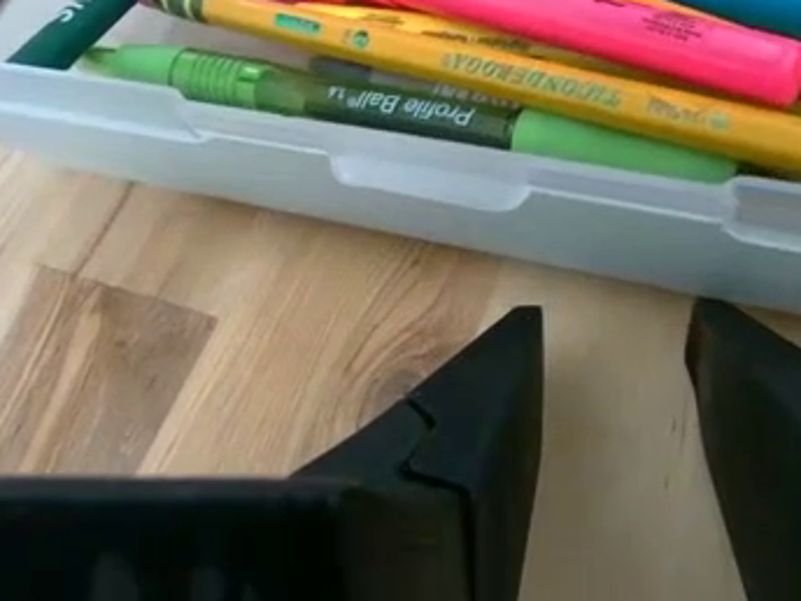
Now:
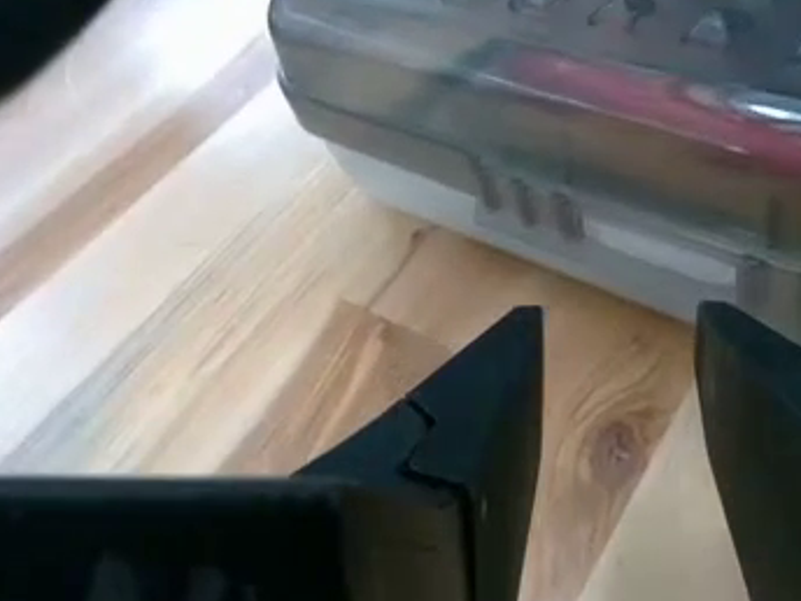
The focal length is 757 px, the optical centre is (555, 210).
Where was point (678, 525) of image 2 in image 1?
hidden
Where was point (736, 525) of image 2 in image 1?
on the gripper
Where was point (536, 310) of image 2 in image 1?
on the gripper
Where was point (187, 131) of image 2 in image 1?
out of view
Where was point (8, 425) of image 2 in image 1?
out of view
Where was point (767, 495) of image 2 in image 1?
on the gripper
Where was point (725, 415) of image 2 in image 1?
on the gripper
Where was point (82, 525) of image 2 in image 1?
on the gripper
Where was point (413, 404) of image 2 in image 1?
on the gripper
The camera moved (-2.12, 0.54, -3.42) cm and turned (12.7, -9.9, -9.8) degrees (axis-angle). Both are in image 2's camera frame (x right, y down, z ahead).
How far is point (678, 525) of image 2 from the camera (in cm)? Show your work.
In image 1: hidden, so can't triangulate
Estimated depth ~ 13.0 cm
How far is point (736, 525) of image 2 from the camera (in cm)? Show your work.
In image 1: it moves with the camera, so can't triangulate
Estimated depth ~ 8.9 cm
